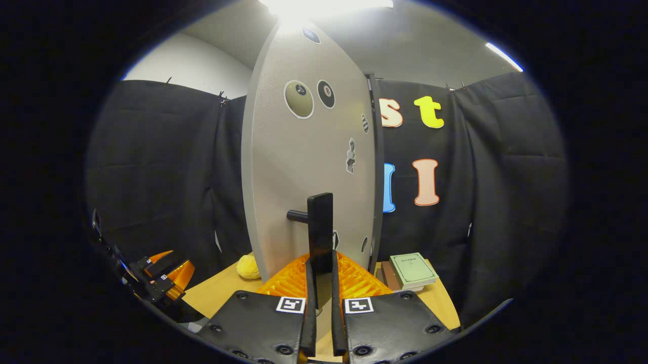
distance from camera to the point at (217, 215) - 951 millimeters
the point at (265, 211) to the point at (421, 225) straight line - 944 millimeters
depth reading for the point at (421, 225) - 790 millimeters
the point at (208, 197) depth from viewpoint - 968 millimeters
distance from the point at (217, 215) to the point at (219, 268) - 586 millimeters
